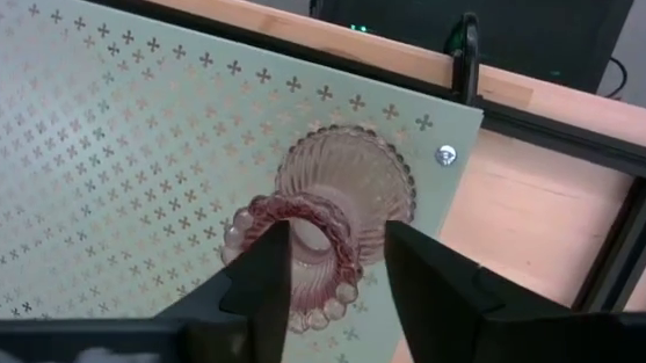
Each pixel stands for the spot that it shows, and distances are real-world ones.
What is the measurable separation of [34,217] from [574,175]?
1.203 feet

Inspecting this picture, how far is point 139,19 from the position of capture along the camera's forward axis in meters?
0.190

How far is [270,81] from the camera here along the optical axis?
178mm

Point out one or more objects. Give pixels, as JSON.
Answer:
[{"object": "pink glass holder", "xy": [329, 220]}]

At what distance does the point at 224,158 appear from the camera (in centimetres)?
19.1

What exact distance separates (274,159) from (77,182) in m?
0.123

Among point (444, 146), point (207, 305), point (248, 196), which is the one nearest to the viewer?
point (207, 305)

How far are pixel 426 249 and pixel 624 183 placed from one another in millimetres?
268

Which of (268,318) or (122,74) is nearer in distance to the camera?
(268,318)

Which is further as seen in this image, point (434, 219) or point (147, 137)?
point (147, 137)

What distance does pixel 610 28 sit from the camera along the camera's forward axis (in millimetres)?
521

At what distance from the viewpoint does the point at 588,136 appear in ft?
0.852

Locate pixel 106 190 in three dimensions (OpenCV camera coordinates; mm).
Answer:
(-123, 5, 210)

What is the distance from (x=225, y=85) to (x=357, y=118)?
67 mm

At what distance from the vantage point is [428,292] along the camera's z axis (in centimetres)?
7.9

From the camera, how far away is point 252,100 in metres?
0.182

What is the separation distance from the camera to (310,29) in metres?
0.285

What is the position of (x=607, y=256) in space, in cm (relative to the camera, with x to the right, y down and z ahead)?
(20.5, 5.5, 27.8)
